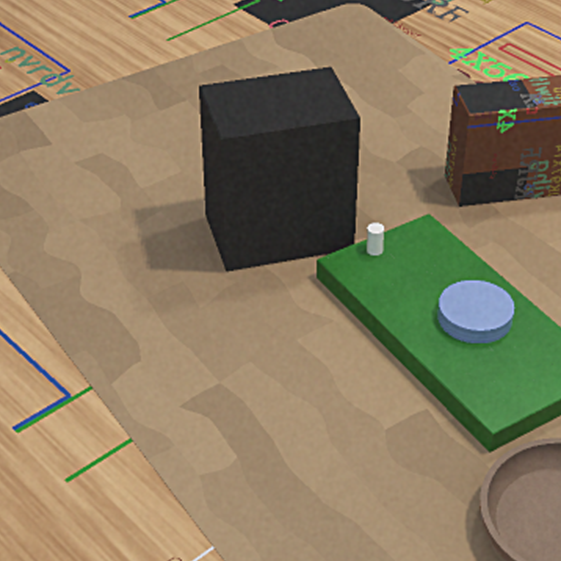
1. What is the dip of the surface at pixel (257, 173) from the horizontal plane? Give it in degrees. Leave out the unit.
90
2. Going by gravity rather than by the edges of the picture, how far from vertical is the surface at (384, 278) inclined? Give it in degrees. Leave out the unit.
90
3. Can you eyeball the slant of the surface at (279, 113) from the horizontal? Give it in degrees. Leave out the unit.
0
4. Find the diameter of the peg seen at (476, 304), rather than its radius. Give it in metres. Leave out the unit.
0.04
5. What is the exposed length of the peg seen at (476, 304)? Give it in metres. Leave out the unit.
0.01
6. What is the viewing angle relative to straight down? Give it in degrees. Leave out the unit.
49
